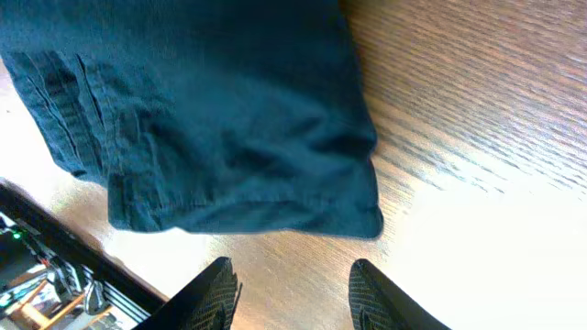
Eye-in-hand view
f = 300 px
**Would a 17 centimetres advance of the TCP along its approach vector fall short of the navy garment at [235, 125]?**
no

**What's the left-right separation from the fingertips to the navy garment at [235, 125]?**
left: 3.1 centimetres

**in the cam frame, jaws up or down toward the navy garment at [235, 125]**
up

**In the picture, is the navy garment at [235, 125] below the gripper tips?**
no

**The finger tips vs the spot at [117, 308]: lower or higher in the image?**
higher

